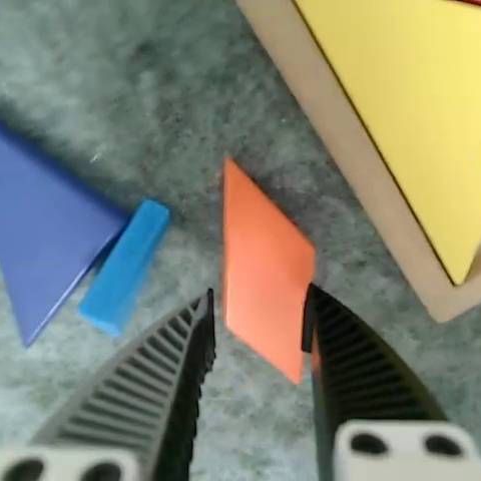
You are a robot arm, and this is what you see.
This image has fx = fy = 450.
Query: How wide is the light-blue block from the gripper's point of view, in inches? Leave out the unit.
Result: 0.5
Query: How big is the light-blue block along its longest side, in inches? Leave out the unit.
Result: 1.4
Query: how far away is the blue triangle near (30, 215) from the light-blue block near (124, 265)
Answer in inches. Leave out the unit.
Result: 1.1
